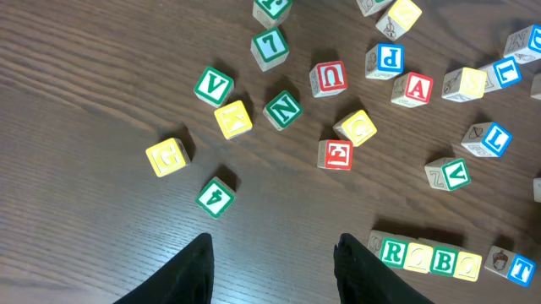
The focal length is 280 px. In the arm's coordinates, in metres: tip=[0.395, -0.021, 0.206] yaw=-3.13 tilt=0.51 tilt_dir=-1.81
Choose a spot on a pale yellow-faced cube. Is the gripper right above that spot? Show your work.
Pale yellow-faced cube: at (232, 114)
Where the gripper would land: (244, 188)
Error right in the image ≈ -0.015 m
Error up in the image ≈ 0.076 m
Image right, in the arm's axes = (cos(yaw), sin(yaw)) = (cos(-3.13), sin(-3.13)) = (-1.000, -0.012)
Image up, in the arm's axes = (-sin(yaw), cos(yaw)) = (0.012, -1.000)
Move = error right * image right + error up * image up = -0.015 * (-1.000, -0.012) + 0.076 * (0.012, -1.000) = (0.016, -0.076) m
Target = tip + move = (0.395, -0.021) + (0.016, -0.076) = (0.411, -0.097) m
Distance to move = sqrt(0.016^2 + (-0.076)^2) = 0.078 m
Lined up (within 0.02 m)? 0.078 >= 0.02, so no
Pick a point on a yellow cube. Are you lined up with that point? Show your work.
Yellow cube: at (167, 156)
Where the gripper would land: (244, 188)
Error right in the image ≈ -0.076 m
Error up in the image ≈ 0.034 m
Image right, in the arm's axes = (cos(yaw), sin(yaw)) = (cos(-3.13), sin(-3.13)) = (-1.000, -0.012)
Image up, in the arm's axes = (-sin(yaw), cos(yaw)) = (0.012, -1.000)
Move = error right * image right + error up * image up = -0.076 * (-1.000, -0.012) + 0.034 * (0.012, -1.000) = (0.076, -0.033) m
Target = tip + move = (0.395, -0.021) + (0.076, -0.033) = (0.471, -0.054) m
Distance to move = sqrt(0.076^2 + (-0.033)^2) = 0.083 m
Lined up (within 0.02 m)? 0.083 >= 0.02, so no
